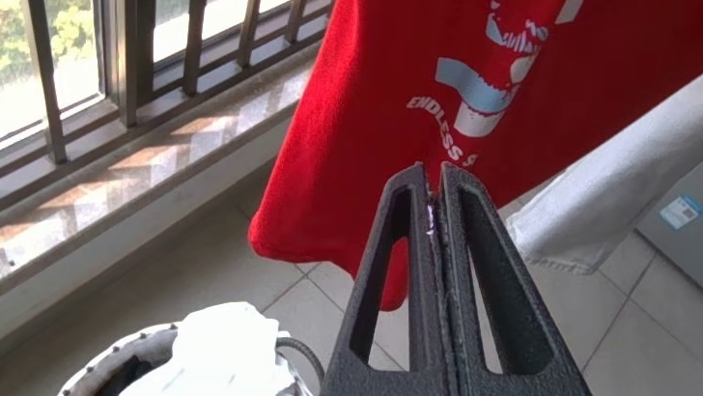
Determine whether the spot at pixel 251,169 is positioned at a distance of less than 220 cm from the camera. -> Yes.
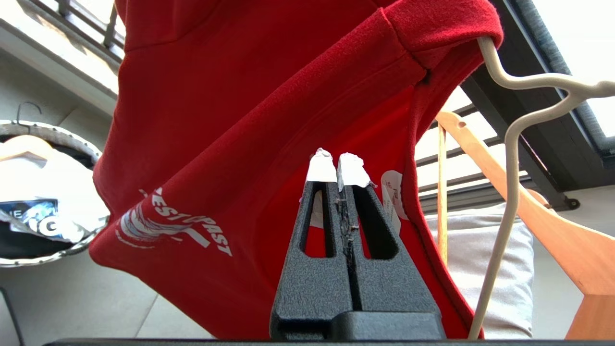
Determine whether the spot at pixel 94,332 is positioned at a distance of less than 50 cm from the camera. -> No.
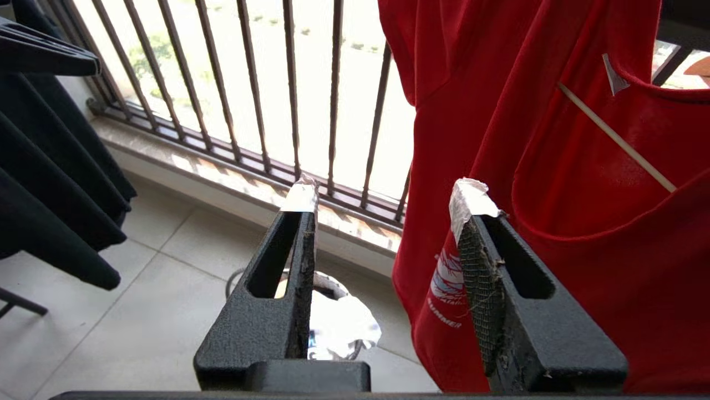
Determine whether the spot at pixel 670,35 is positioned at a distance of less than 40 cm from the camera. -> No.
